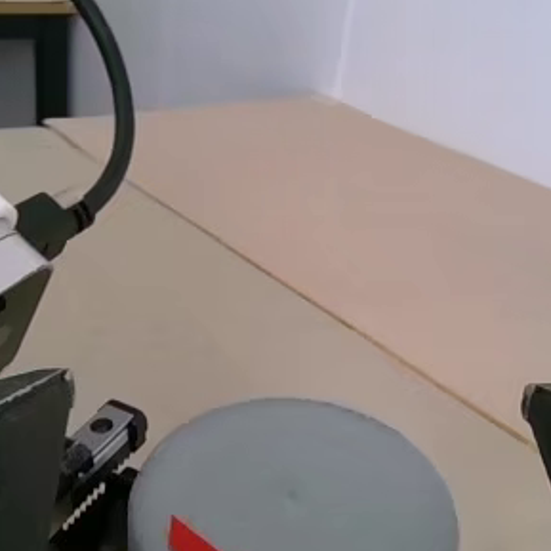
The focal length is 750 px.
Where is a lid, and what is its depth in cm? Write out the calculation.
Pixel: (292, 534)
Edge pixels: (132, 521), (456, 521)
Size in pixels = 456 − 132 = 324 px
True size ≈ 4.4 cm
Depth = focal length × true size / size in pixels = 750 × 4.4 / 324 = 10.2 cm
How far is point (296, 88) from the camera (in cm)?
93.1
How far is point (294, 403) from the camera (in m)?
0.111
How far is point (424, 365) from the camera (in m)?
0.430
